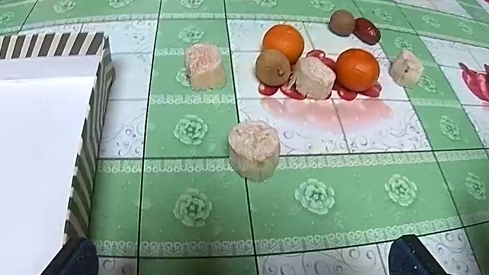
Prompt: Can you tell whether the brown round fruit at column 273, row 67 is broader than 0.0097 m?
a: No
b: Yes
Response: b

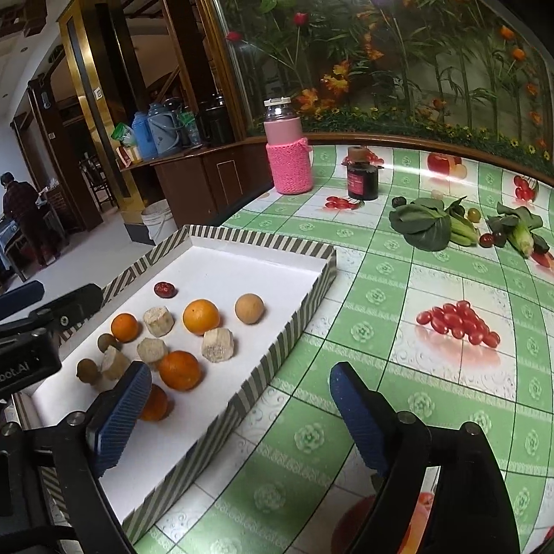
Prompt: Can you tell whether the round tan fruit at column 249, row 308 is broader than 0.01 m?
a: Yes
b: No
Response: a

